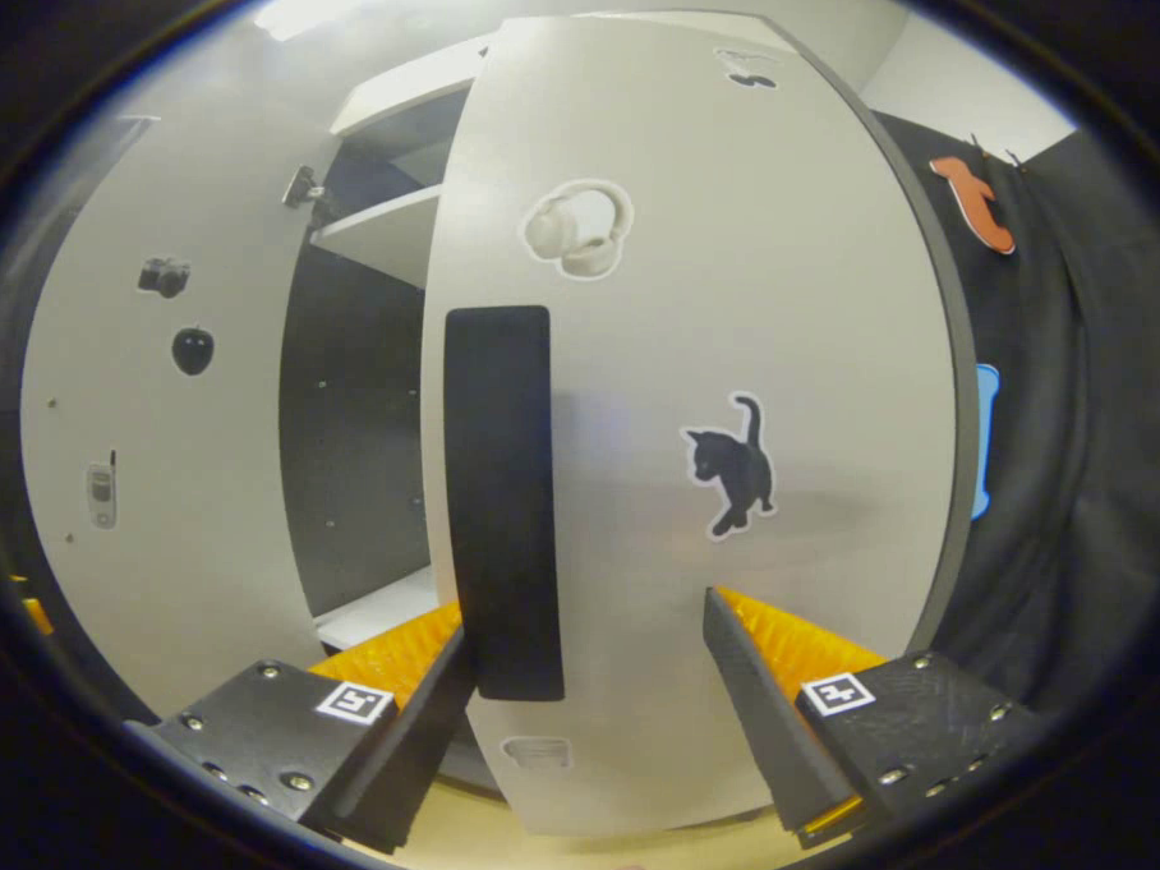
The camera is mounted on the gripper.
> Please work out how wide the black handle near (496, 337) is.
30 millimeters
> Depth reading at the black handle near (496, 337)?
112 millimeters
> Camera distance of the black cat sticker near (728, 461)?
149 millimeters
